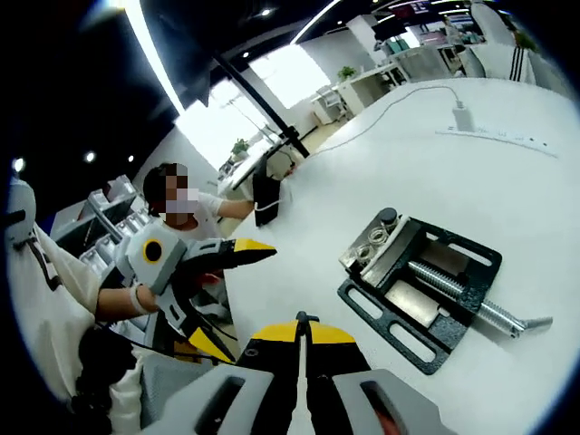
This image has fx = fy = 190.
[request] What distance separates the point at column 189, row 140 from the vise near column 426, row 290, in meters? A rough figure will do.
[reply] 4.5 m
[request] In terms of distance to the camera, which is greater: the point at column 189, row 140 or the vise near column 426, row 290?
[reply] the point at column 189, row 140
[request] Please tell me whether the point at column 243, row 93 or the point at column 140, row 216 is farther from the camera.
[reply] the point at column 243, row 93
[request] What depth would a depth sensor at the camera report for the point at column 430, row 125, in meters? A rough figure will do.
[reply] 0.3 m
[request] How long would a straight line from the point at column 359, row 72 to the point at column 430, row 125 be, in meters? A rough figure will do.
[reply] 4.5 m
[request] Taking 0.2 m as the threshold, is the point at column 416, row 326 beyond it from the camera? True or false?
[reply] false
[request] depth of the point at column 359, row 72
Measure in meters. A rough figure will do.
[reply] 3.1 m
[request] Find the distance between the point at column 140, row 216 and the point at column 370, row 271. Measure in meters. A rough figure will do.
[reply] 3.2 m
